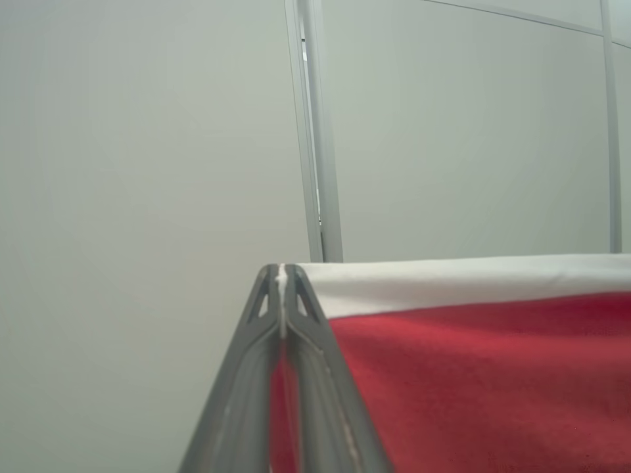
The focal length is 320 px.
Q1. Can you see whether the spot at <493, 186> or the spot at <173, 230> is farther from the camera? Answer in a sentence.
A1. The spot at <493, 186> is the farther one.

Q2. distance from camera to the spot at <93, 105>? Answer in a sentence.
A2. I'd estimate 49.5 centimeters.

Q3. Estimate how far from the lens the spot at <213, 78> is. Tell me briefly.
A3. About 57.8 centimeters from the camera.

